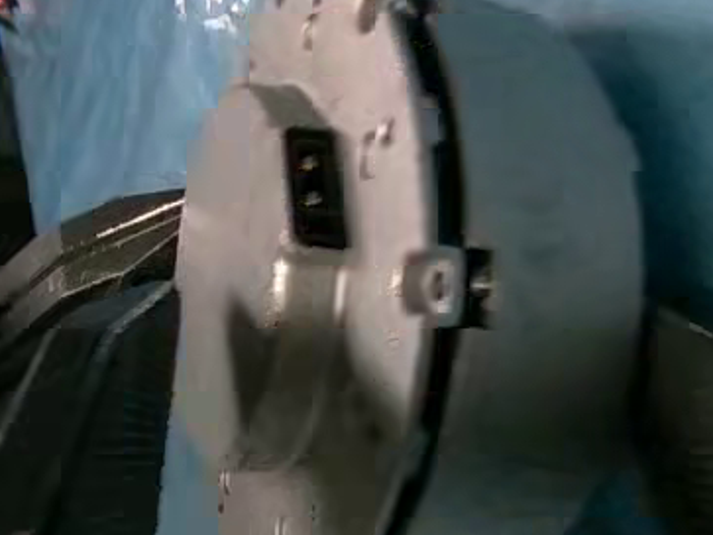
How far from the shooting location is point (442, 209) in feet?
0.263

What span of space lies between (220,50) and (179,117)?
3.6cm

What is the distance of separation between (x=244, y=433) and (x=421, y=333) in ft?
0.108

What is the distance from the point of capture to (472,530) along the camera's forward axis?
8.7cm

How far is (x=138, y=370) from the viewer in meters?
0.085

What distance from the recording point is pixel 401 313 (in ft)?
0.262

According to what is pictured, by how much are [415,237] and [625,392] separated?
0.030 m

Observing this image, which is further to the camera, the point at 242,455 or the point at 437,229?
the point at 242,455

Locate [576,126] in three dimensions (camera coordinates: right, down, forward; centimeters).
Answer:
(2.4, -1.6, 8.7)

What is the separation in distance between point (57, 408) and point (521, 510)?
51 mm

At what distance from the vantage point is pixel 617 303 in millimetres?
85

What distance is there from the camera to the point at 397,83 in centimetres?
8.4

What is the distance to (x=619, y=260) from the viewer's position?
0.085m

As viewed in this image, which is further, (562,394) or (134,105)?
(134,105)

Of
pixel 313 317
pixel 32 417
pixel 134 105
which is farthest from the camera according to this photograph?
pixel 134 105

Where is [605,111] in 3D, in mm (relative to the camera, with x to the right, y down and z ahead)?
(29, -18, 90)

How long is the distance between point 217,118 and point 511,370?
60 millimetres

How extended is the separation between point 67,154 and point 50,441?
0.409 m

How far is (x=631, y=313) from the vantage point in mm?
86

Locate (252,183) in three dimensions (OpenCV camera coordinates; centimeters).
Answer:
(-1.4, -1.1, 10.1)

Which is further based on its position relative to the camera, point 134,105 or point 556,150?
point 134,105

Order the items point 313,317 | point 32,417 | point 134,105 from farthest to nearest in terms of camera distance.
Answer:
point 134,105, point 313,317, point 32,417

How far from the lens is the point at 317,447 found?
0.099 m
